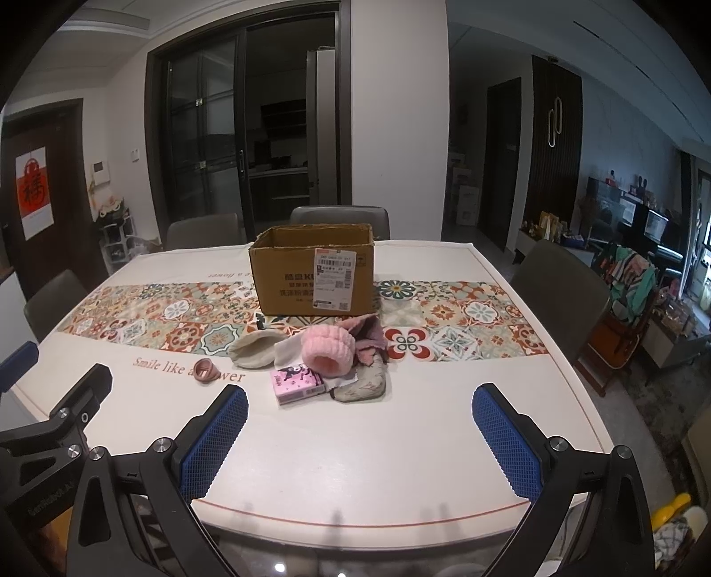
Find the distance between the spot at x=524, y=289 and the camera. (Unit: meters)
0.650
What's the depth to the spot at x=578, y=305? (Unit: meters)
0.464
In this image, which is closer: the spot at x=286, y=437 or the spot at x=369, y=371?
spot at x=286, y=437
